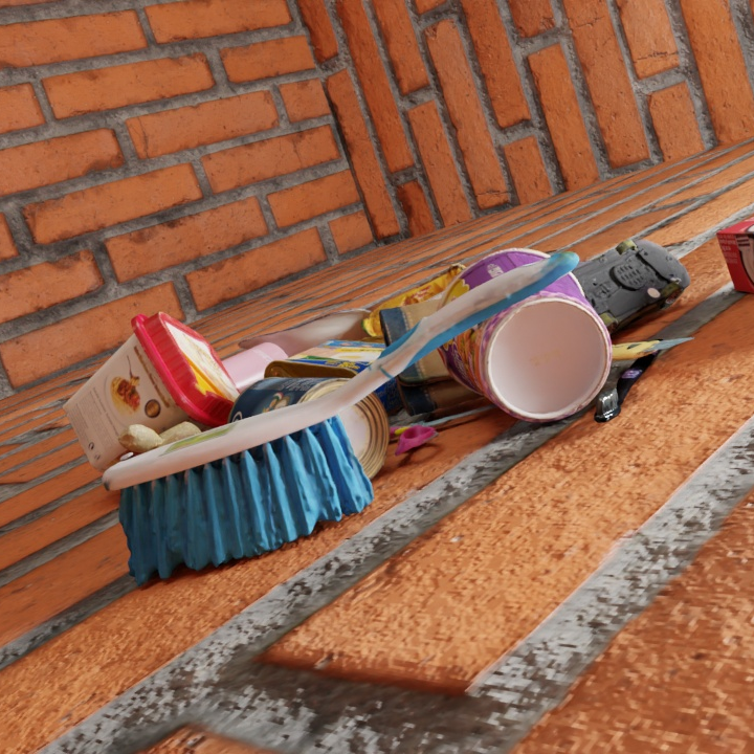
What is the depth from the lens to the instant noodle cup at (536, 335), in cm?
64.5
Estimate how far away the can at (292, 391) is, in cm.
66.1
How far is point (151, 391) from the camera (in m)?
0.798
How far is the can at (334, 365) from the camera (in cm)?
81.2
